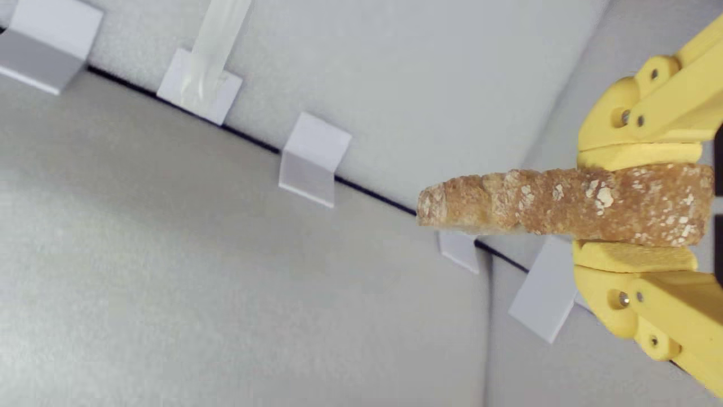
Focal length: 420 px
> So how far away from us is pixel (68, 39) in this picture (inches)? Reply in plain English.
The distance from the camera to pixel (68, 39) is 17.5 in.
> Pixel (389, 383) further away than pixel (538, 70)?
No
> Say the depth of pixel (196, 388). (in inches) Reply in plain English.
Pixel (196, 388) appears at a camera distance of 14.1 in.
> Find the distance between pixel (371, 228) and the camera. (in inches) Reply in plain English.
From the lens, pixel (371, 228) is about 21.5 in away.
> Compare pixel (413, 365) with pixel (191, 326): which one is closer to the camera? Reply in plain English.
Looking at pixel (413, 365) and pixel (191, 326), the camera sits closer to pixel (191, 326).
